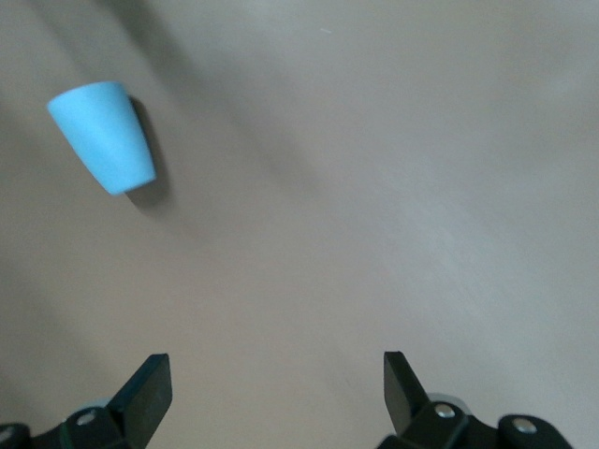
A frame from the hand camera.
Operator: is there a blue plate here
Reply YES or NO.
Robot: NO
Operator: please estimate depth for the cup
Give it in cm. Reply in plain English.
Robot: Somewhere near 38.3 cm.
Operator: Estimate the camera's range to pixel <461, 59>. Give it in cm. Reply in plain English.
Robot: Depth: 37.6 cm.
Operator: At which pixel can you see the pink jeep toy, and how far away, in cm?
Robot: This photo doesn't show any pink jeep toy.
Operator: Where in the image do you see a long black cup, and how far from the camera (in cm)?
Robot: I don't see the long black cup anywhere in the frame.
